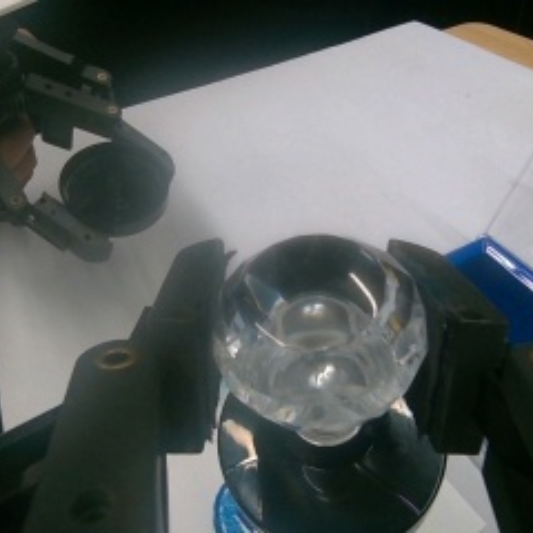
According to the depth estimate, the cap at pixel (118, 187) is 0.25m from the camera.
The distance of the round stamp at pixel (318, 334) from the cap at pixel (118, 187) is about 0.20m.
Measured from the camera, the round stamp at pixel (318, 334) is 0.08m away.
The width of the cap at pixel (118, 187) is 0.05m.
